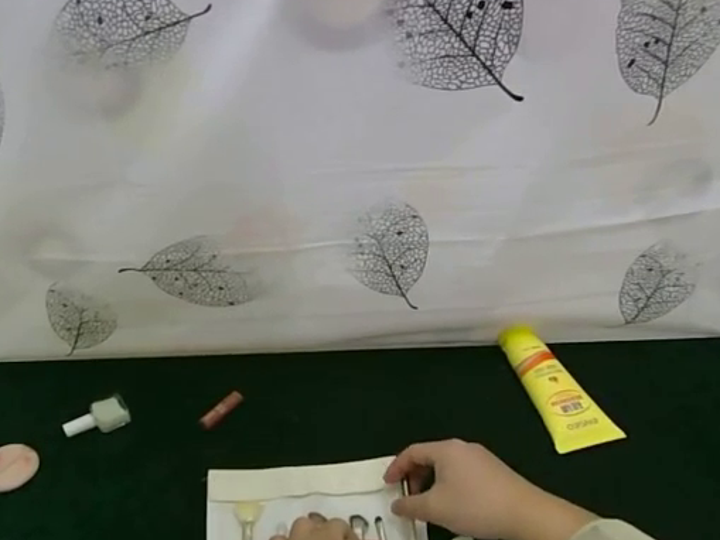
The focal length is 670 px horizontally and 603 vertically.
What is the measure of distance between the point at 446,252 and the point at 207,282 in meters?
0.233

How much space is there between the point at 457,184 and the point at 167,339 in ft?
1.140

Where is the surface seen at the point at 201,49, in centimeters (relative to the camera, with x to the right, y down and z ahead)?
(-12.3, -19.1, 51.2)

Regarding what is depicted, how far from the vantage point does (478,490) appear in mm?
510

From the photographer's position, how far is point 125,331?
0.692 metres

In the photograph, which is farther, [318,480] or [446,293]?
[446,293]

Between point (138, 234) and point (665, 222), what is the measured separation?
49.1 cm

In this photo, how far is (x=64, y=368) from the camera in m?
0.723

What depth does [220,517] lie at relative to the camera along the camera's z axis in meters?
0.578

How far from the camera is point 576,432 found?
655mm

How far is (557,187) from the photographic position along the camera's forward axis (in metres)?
0.630

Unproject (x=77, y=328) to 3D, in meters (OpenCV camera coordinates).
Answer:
(-0.304, 0.070, 0.683)

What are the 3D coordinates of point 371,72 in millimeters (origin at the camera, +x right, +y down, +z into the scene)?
(8, -173, 543)

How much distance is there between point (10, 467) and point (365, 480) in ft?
1.131

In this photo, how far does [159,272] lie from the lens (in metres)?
0.640

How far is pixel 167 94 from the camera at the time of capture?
530mm

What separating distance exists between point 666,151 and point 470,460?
13.41 inches

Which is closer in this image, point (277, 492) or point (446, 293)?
point (277, 492)

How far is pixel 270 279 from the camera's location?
0.664 metres

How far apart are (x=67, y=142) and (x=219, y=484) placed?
0.370 meters
